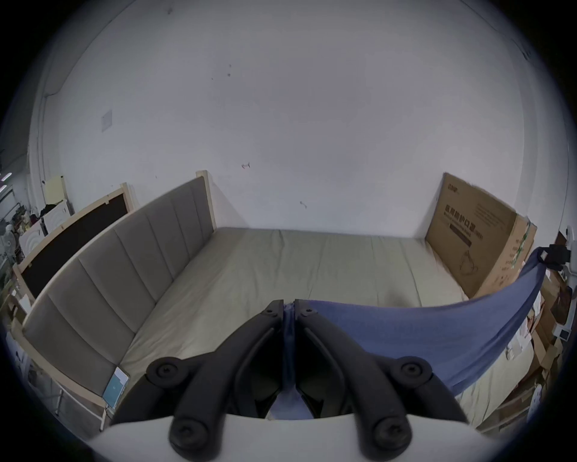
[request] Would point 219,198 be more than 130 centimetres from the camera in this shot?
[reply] No.
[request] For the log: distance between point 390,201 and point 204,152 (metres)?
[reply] About 1.145 metres apart.
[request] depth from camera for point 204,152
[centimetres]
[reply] The depth is 86.3 centimetres.
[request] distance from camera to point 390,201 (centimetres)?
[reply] That's 90.9 centimetres.
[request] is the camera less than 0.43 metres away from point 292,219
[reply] No.
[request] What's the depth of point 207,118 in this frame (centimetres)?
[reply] Maybe 75.9 centimetres.
